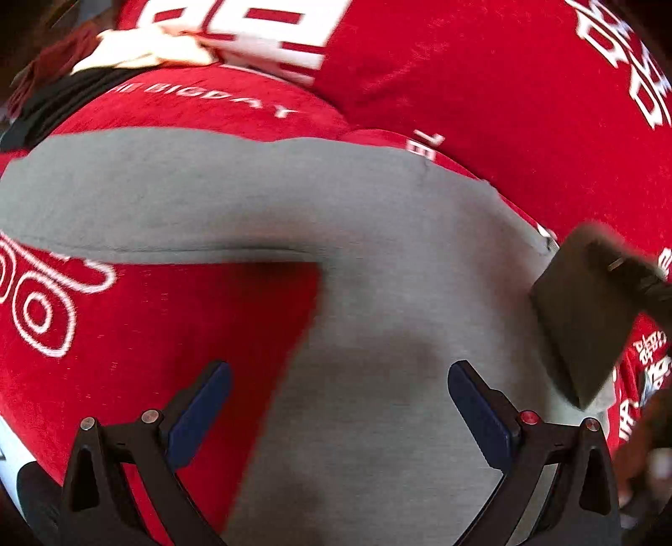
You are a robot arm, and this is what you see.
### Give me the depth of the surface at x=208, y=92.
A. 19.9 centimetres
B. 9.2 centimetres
A

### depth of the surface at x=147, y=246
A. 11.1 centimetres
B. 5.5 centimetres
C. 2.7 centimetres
A

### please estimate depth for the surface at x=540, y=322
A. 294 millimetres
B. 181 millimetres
B

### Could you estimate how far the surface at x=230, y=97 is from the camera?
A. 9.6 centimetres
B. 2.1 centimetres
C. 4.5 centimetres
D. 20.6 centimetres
D

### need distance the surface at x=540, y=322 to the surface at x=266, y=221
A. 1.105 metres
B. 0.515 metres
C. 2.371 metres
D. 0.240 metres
D

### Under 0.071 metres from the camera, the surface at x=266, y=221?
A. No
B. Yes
A

